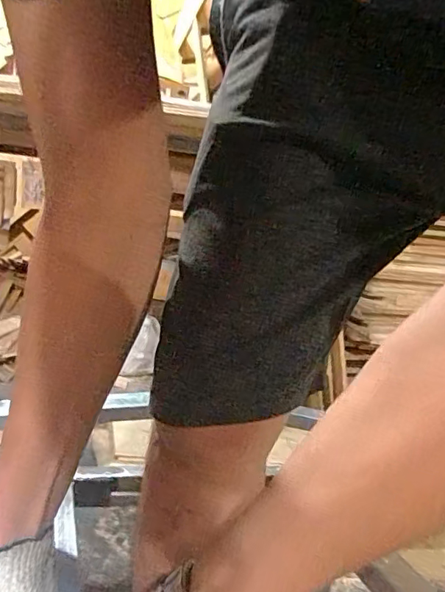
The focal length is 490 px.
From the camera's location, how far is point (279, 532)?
24.9 cm

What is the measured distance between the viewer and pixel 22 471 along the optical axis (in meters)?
0.303

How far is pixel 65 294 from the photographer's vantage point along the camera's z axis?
0.320 meters

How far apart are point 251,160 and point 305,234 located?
64 mm

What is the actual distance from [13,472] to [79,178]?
19.7 cm

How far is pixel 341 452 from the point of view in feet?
0.810

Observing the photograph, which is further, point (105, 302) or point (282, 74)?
point (282, 74)

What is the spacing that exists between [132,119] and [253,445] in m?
0.241

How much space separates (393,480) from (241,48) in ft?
1.072

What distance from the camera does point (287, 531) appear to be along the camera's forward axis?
246 millimetres

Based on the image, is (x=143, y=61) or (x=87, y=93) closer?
(x=87, y=93)

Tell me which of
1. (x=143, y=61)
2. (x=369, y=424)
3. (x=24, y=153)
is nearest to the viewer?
(x=369, y=424)

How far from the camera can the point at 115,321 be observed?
333 millimetres

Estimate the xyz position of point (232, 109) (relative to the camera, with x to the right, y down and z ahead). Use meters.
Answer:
(0.004, -0.131, 0.372)

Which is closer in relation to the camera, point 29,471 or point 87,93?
point 87,93

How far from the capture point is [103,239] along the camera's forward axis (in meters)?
0.323

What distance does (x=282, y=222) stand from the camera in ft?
1.133

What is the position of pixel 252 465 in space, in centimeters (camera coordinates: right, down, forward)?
(2.2, 13.2, 37.1)

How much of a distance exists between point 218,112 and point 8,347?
3.032 feet

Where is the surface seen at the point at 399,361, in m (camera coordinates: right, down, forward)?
(0.085, 0.034, 0.249)

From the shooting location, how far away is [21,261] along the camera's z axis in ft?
7.085

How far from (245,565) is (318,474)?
65 mm

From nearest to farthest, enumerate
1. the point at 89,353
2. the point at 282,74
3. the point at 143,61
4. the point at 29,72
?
the point at 29,72
the point at 143,61
the point at 89,353
the point at 282,74
